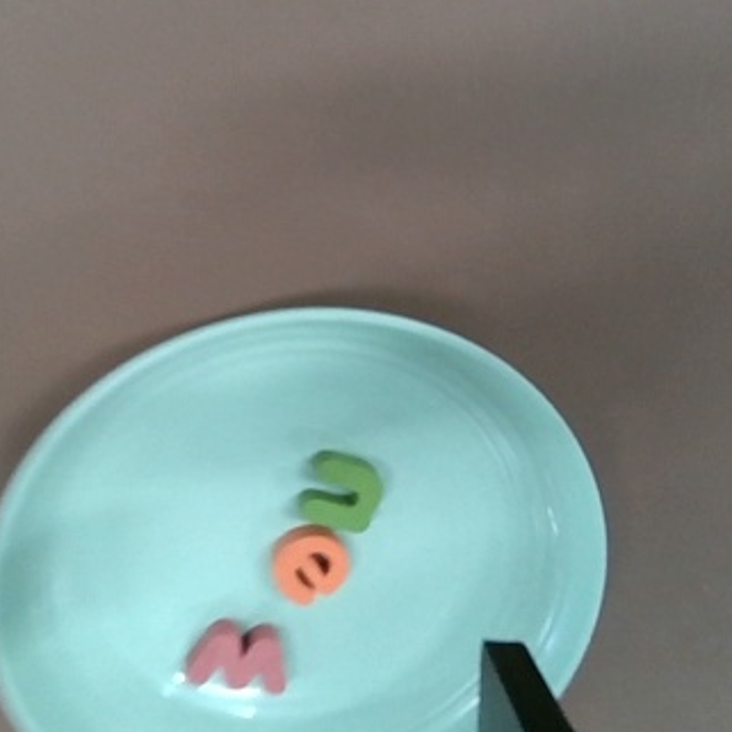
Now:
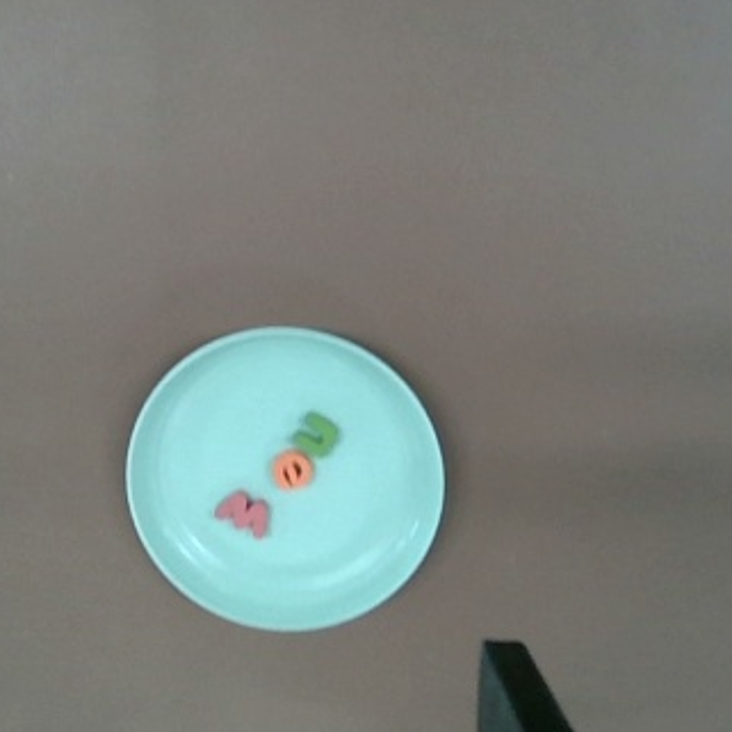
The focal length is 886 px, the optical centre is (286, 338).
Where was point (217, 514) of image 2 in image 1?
[190, 674]
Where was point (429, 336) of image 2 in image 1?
[515, 255]
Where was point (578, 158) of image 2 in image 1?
out of view
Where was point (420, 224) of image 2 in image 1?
[463, 35]
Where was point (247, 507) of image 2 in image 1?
[242, 647]
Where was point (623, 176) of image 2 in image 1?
out of view
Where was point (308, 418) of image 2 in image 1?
[319, 465]
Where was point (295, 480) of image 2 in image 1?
[320, 579]
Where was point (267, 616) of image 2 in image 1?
out of view
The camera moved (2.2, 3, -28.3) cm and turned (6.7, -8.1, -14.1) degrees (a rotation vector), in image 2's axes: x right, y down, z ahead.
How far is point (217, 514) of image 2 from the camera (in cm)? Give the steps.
Same point in image 1: (190, 674)
Lens distortion: small
Without the rotation = (190, 674) rotated by (-6.7, 8.1, 14.1) degrees = (218, 773)
Parallax in y = 773 − 514 = 259 px
Pixels from centre = 773 − 338 = 435 px
Depth = (focal length × move down − pixels from centre × move ahead) / parallax = (886 × 3 − 435 × (-28.3)) / 259 = (2658 − (-12310.5)) / 259 = 14968.5 / 259 = 57.8 cm
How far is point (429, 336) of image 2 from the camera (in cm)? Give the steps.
Same point in image 1: (515, 255)
Lens distortion: small
Without the rotation = (515, 255) rotated by (-6.7, 8.1, 14.1) degrees = (655, 433)
Parallax in x = 655 − 429 = 226 px
Pixels from centre = 655 − 286 = 369 px
Depth = (focal length × move right − pixels from centre × move ahead) / parallax = (886 × 2.2 − 369 × (-28.3)) / 226 = (1949.2 − (-10442.7)) / 226 = 12391.9 / 226 = 54.8 cm
